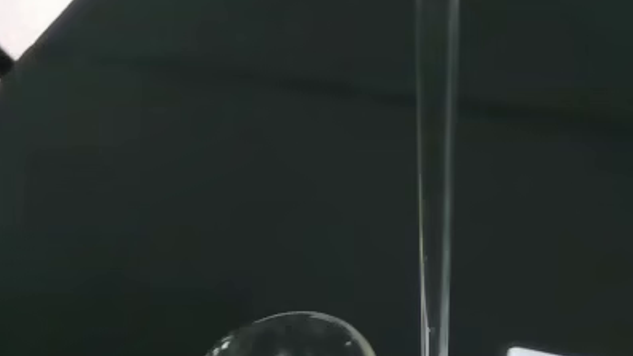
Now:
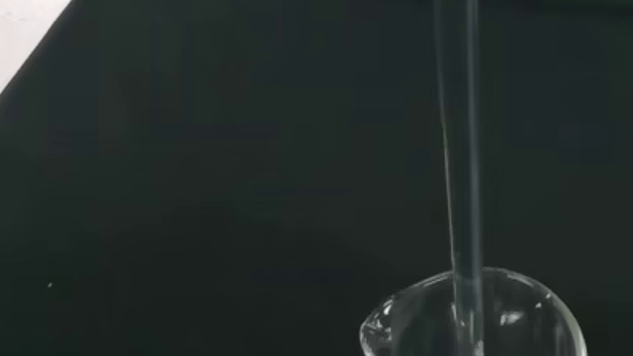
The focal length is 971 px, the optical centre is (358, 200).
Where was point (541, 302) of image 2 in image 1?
[349, 339]
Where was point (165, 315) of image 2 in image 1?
out of view
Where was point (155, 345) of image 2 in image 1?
out of view
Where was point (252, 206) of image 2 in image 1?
[141, 269]
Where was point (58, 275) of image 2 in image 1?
out of view
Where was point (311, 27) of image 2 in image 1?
[208, 114]
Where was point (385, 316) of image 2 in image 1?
[222, 351]
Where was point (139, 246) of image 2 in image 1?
[36, 303]
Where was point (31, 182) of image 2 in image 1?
out of view
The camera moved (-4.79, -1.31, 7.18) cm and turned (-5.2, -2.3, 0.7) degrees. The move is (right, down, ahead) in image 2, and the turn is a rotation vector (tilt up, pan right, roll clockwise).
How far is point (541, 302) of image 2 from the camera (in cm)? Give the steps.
In image 1: (349, 339)
Lens distortion: small
With the camera's turn undone = (349, 339) rotated by (5.2, 2.3, -0.7) degrees = (389, 250)
Disparity in x = 389 - 541 = -152 px
Pixels from centre = 389 - 358 = 31 px
Depth = (focal length · move right - pixels from centre · move ahead) / disparity = (971 · (-4.79) - 31 · 7.18) / (-152) = (-4651.09 - 222.58) / (-152) = -4873.67 / (-152) = 32.1 cm
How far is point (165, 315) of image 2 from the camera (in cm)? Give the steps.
In image 1: out of view, so can't triangulate
Depth ≈ 45.5 cm
